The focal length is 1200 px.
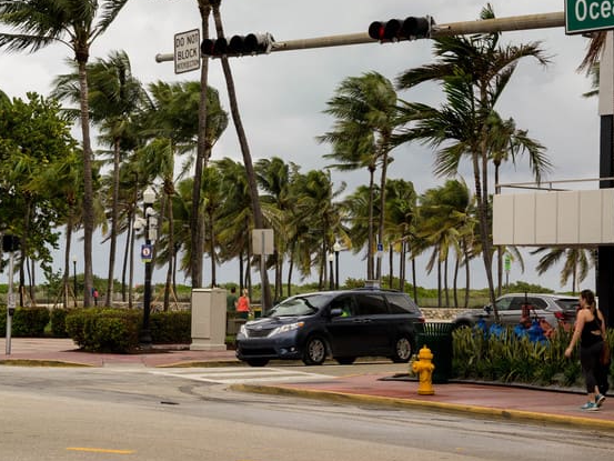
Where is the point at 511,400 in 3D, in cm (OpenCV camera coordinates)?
(309, 257, 1823)

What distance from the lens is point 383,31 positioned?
17.0 metres

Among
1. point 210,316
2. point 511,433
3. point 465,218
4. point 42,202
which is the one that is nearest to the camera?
point 511,433

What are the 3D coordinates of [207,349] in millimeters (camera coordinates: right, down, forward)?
(-2607, 3098, 31380)

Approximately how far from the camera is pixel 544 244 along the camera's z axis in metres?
27.1

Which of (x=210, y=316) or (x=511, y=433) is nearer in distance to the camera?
(x=511, y=433)

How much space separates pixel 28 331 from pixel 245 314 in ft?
32.2

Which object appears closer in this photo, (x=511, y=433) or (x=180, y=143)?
(x=511, y=433)

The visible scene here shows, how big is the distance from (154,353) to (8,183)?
20109 mm

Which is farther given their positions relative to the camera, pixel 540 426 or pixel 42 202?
pixel 42 202

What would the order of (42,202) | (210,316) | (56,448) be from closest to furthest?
(56,448)
(210,316)
(42,202)

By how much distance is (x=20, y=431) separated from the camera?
13.1m

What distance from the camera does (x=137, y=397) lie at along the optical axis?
18776 mm

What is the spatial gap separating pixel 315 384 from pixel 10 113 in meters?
31.7

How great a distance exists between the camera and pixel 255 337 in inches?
1045

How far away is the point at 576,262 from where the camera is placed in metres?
72.8

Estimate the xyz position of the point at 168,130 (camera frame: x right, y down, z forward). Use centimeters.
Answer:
(-654, -471, 5647)

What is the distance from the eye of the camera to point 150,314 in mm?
33385

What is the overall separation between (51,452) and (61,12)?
30.5 meters

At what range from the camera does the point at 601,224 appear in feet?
84.2

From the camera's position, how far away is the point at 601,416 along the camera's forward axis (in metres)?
16.2

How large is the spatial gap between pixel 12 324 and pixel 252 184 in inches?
377

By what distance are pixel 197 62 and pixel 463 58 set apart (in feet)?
27.3
